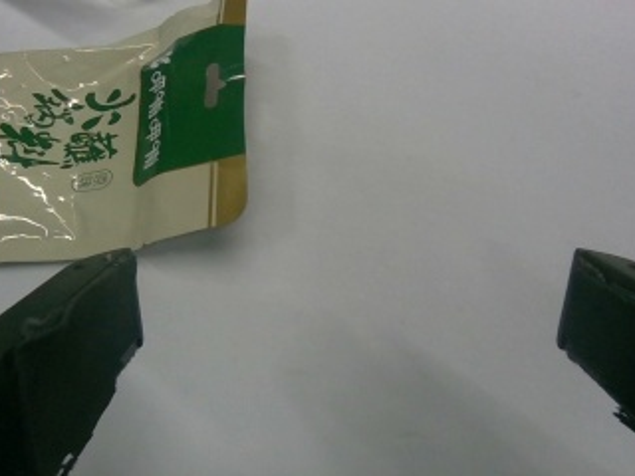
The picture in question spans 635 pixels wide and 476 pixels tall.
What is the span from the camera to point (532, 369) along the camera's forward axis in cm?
13.6

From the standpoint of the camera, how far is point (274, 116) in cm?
19.9

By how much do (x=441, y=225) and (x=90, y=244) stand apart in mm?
131

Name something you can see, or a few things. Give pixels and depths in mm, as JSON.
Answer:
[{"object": "pouch", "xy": [58, 139], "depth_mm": 180}]

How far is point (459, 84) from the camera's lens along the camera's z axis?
0.673ft

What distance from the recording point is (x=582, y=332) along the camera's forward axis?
8.3 cm

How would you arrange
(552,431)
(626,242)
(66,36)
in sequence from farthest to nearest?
(66,36), (626,242), (552,431)

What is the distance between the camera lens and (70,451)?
0.06 meters

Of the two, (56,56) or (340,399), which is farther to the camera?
(56,56)

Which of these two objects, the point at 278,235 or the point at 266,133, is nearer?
the point at 278,235

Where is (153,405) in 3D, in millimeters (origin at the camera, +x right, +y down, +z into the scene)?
(-51, 53, 134)

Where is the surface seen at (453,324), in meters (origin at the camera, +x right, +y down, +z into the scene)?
(0.045, 0.029, 0.144)

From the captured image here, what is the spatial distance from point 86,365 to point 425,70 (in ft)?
0.65

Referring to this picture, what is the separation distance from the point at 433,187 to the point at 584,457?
101mm

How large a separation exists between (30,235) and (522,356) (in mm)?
179

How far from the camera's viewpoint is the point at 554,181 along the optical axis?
17.4 cm

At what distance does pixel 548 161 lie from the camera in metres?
0.18

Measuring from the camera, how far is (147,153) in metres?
0.17
